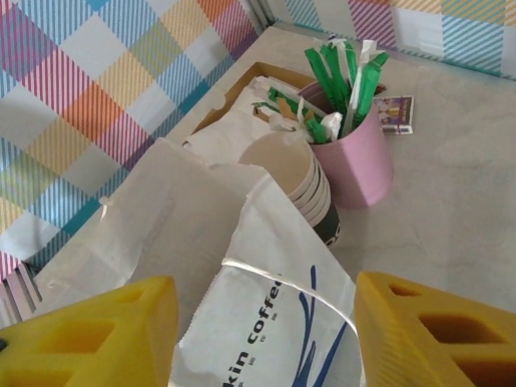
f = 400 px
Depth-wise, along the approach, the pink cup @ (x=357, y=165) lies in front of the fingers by 34.4 cm.
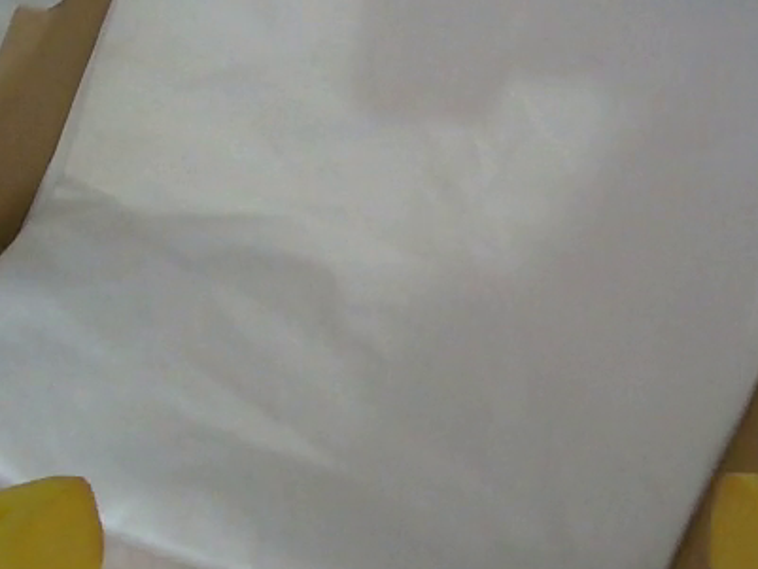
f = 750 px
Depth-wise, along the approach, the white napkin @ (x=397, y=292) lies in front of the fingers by 10.6 cm.
